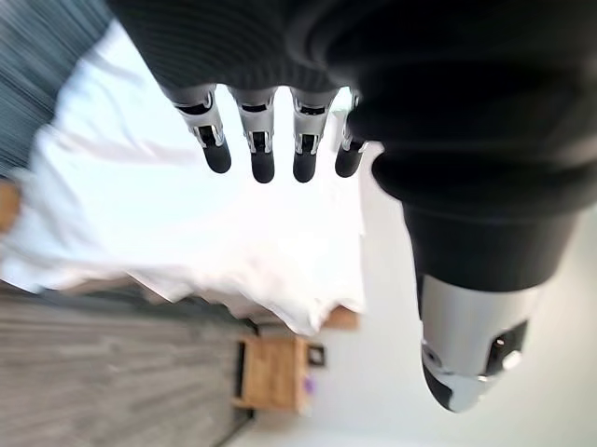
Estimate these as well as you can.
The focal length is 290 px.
<question>How much distance separates the camera from point (101,232) in inches? Round it. Just the number.</question>
<answer>17</answer>
<question>Between point (72,192) and point (274,59), which is at greater depth?</question>
<answer>point (72,192)</answer>
<question>Please report the distance between the lens and point (103,124). I need it in inches. Round it. Just the number.</question>
<answer>18</answer>
<question>Estimate depth: point (51,345). I need it in inches. Round it. Just the number.</question>
<answer>27</answer>
<question>What depth would a depth sensor at the camera report for point (483,240) in inches? Round it. Just the number.</question>
<answer>3</answer>
